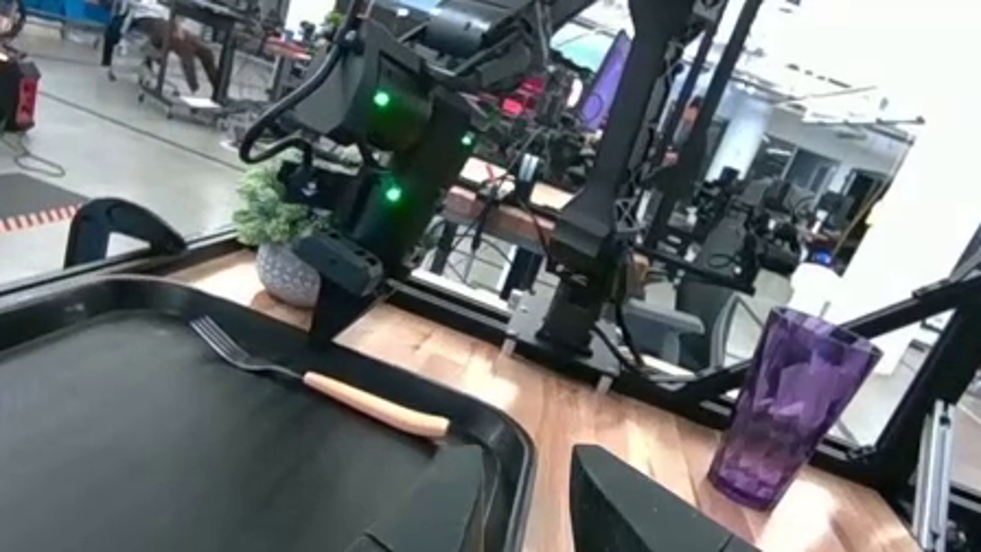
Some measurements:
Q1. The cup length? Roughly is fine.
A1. Roughly 17 centimeters at its longest.

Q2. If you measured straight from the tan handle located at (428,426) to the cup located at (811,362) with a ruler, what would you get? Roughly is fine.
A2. Best guess: 30 centimeters.

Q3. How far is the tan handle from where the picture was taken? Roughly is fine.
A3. 50 centimeters, roughly.

